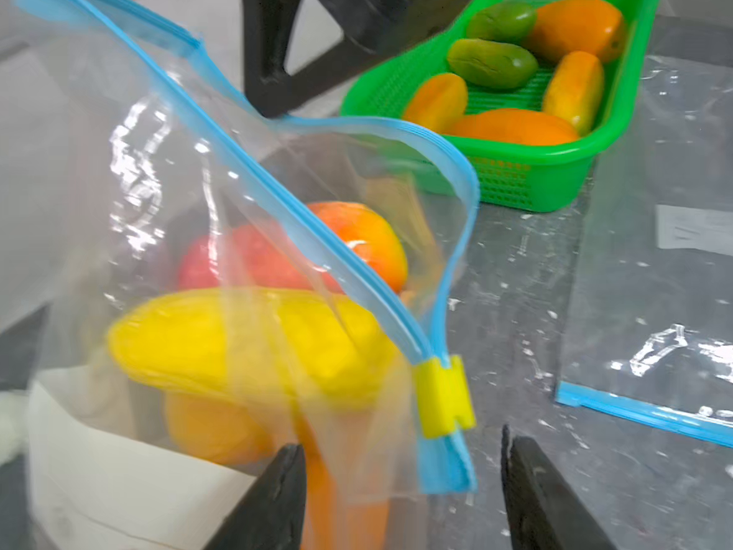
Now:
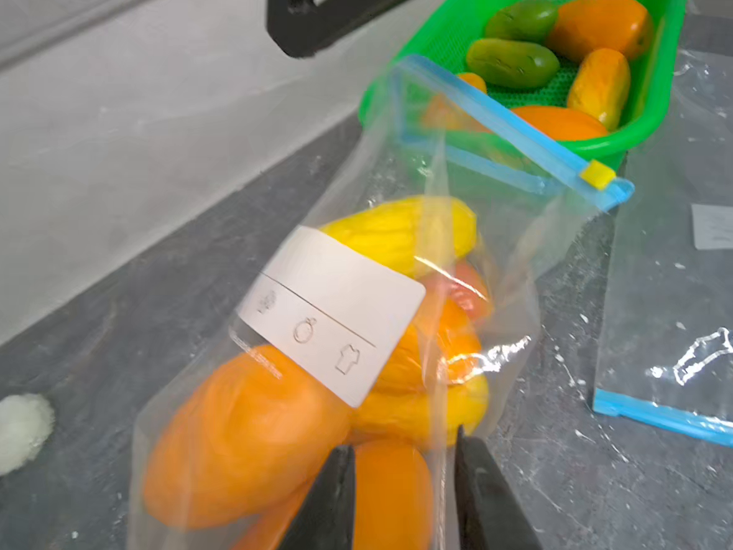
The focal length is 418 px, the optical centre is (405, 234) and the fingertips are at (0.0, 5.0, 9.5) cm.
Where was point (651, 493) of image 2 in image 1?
[607, 477]
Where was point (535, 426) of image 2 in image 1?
[504, 416]
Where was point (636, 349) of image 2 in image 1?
[599, 344]
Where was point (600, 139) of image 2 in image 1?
[568, 145]
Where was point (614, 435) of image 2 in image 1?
[576, 424]
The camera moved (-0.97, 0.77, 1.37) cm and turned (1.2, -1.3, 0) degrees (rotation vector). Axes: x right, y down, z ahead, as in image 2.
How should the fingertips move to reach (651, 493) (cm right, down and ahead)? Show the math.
Match in image 1: (607, 477)
Lens distortion: small
Corrected for the turn = (607, 477) rotated by (-1.2, 1.3, 0) degrees = (621, 492)
Parallax in x = 621 - 651 = -30 px
Pixels from centre = 621 - 405 = 216 px
Depth = (focal length * move right - pixels from centre * move ahead) / parallax = (418 * (-0.97) - 216 * 1.37) / (-30) = (-405.46 - 295.92) / (-30) = -701.38 / (-30) = 23.4 cm
Right of the camera ~ 13.7 cm
Down from the camera ~ 13.6 cm
Offset = (right, down, depth) - fingertips = (13.7, 13.6, 23.4) - (0.0, 5.0, 9.5) = (13.7, 8.6, 13.9) cm
Between the fingers? no
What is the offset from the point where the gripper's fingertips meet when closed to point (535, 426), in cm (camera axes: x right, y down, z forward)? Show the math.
Match in image 1: (504, 416)
Lens distortion: small
Corrected for the turn = (504, 416) rotated by (-1.2, 1.3, 0) degrees = (515, 428)
Parallax in x = 515 - 535 = -20 px
Pixels from centre = 515 - 405 = 110 px
Depth = (focal length * move right - pixels from centre * move ahead) / parallax = (418 * (-0.97) - 110 * 1.37) / (-20) = (-405.46 - 150.7) / (-20) = -556.16 / (-20) = 27.8 cm
Right of the camera ~ 8.6 cm
Down from the camera ~ 12.0 cm
Offset = (right, down, depth) - fingertips = (8.6, 12.0, 27.8) - (0.0, 5.0, 9.5) = (8.6, 7.0, 18.3) cm
Between the fingers? no
